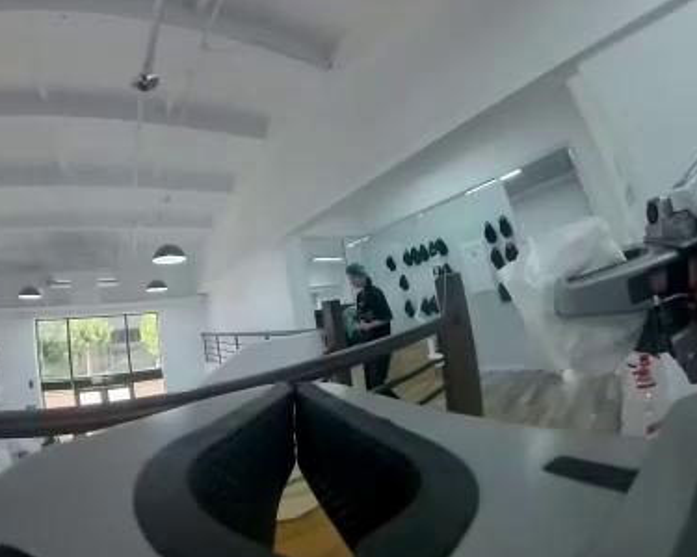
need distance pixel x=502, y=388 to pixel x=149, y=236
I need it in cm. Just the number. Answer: 641.5
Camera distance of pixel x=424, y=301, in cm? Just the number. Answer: 417.2
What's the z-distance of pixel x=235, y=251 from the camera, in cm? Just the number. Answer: 460.6
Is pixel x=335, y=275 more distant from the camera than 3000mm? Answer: Yes.
